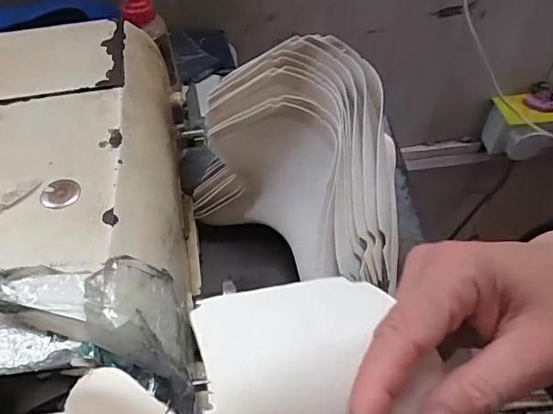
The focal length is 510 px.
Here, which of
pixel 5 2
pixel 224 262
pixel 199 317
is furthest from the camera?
pixel 5 2

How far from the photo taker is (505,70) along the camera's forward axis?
2.711ft

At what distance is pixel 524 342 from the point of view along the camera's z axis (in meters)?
0.210

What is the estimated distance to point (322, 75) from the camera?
1.284ft

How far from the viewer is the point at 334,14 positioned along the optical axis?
0.694 meters

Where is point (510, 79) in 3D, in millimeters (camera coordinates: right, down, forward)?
(366, -203, 843)

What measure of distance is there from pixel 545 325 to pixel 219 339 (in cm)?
12.8

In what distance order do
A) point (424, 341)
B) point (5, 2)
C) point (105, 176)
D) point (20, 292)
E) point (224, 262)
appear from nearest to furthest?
point (424, 341) < point (20, 292) < point (105, 176) < point (224, 262) < point (5, 2)

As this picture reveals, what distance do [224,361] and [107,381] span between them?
1.87 inches

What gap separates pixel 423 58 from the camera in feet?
2.584

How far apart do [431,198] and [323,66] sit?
26.76 inches

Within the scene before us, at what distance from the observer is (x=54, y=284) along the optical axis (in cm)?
26.3

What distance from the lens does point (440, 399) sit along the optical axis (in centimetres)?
21.0

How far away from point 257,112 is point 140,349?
19.9 cm

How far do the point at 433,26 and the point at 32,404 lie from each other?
2.254 ft

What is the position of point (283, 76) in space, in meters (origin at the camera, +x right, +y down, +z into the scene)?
(0.005, -0.098, 0.382)

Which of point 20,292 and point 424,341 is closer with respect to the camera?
point 424,341

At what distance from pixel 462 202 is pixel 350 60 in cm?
71.8

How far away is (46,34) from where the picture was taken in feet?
1.409

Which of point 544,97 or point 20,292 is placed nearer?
point 20,292

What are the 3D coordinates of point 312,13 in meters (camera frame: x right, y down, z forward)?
(0.047, -0.259, 0.678)

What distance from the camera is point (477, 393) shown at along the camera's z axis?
20.6 centimetres

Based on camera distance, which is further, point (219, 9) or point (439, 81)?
point (439, 81)
